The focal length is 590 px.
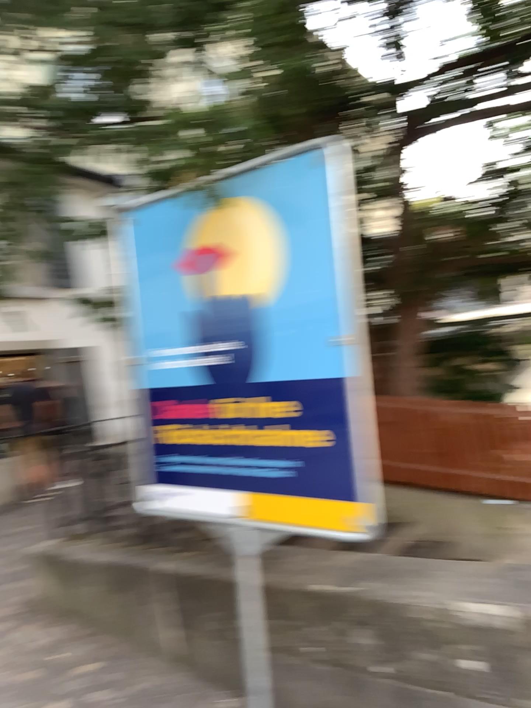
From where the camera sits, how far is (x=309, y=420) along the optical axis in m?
1.95

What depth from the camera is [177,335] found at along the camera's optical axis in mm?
2303

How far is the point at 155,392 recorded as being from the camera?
7.87 feet

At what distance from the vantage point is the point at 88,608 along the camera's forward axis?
3809 mm

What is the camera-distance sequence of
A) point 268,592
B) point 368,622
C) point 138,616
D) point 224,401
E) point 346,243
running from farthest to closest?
point 138,616 → point 268,592 → point 368,622 → point 224,401 → point 346,243

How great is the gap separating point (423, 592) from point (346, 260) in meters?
1.31

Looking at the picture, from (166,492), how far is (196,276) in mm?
876

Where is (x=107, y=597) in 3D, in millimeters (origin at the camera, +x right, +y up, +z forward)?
(-982, -1519, 3662)

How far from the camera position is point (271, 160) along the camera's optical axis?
6.37 ft

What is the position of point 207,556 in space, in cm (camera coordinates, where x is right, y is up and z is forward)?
(-32, -109, 317)

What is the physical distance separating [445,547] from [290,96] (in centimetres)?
195

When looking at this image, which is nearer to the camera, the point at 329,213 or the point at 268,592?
the point at 329,213

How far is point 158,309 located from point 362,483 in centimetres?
106

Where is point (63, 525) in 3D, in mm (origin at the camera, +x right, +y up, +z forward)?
(-1447, -1238, 4219)

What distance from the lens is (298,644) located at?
264cm

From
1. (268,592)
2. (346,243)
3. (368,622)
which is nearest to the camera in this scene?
(346,243)

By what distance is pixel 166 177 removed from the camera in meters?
2.45

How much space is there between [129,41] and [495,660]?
3.21 m

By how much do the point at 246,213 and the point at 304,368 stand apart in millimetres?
585

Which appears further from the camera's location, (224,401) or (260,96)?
(224,401)

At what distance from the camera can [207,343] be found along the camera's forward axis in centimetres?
221

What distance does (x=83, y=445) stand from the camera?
13.6 feet

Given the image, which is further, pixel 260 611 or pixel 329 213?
pixel 260 611
